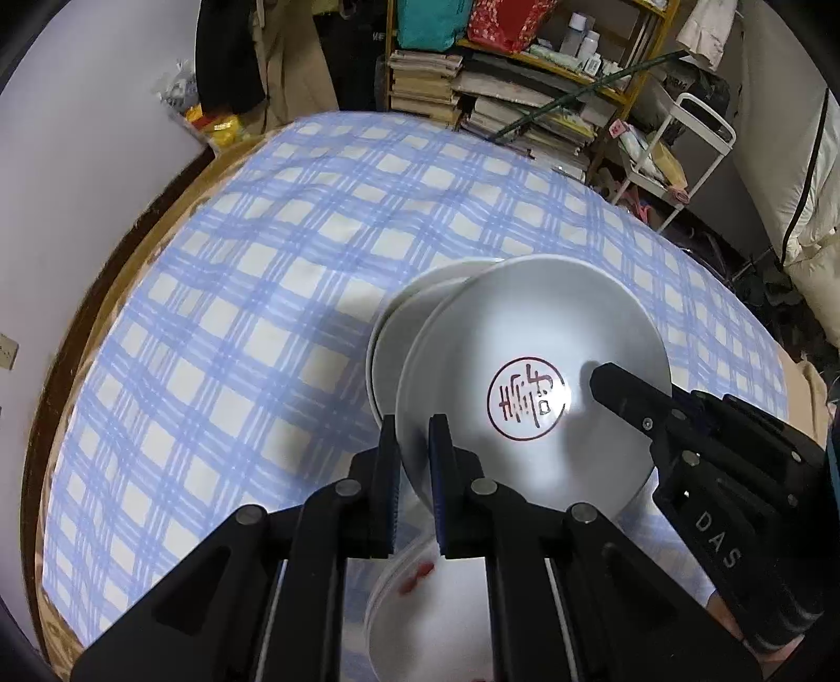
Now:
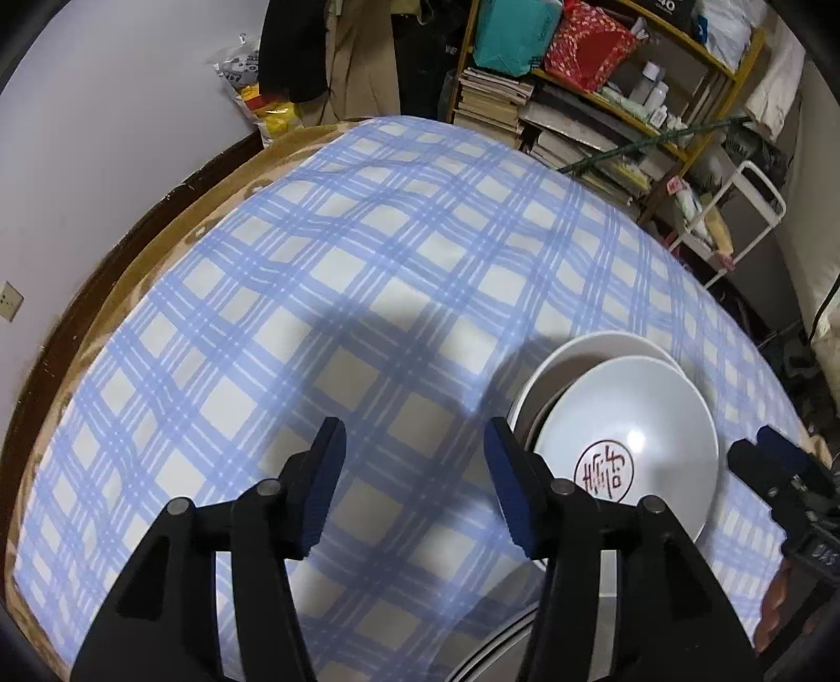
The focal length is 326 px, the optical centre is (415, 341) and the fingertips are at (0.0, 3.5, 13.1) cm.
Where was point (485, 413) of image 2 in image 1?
[373, 351]
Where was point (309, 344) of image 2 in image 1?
[238, 321]
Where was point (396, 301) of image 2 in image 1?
[299, 275]
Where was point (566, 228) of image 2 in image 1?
[464, 185]
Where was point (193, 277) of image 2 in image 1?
[155, 289]
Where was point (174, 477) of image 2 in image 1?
[154, 443]
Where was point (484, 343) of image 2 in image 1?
[370, 295]
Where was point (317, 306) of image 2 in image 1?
[242, 291]
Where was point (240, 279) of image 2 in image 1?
[189, 284]
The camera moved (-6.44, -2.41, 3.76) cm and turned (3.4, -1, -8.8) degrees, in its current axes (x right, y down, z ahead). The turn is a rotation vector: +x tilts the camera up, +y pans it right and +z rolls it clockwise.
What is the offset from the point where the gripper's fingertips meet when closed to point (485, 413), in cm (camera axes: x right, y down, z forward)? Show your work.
In image 1: (373, 351)
Lens distortion: small
Without the rotation = (373, 351) rotated by (-3.4, 1, 8.8) degrees = (376, 364)
Shift in x = 376 - 485 = -109 px
Pixels from centre = 376 - 415 = -39 px
Depth = (focal length × move right - pixels from centre × move ahead) / shift = (326 × (-6.44) - (-39) × 3.76) / (-109) = (-2099.44 - (-146.64)) / (-109) = -1952.8 / (-109) = 17.9 cm
Right of the camera ≈ 4.0 cm
Down from the camera ≈ 4.1 cm
Offset = (right, down, depth) - fingertips = (4.0, 4.1, 17.9) - (0.0, 3.5, 13.1) = (4.0, 0.6, 4.8) cm
Between the fingers? no
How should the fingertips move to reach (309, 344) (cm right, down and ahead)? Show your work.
In image 1: (238, 321)
Lens distortion: too large to triangulate
Depth by eye ≈ 18.8 cm
Right of the camera ≈ -6.4 cm
Down from the camera ≈ 0.2 cm
Offset = (right, down, depth) - fingertips = (-6.4, 0.2, 18.8) - (0.0, 3.5, 13.1) = (-6.4, -3.3, 5.7) cm
Between the fingers? no
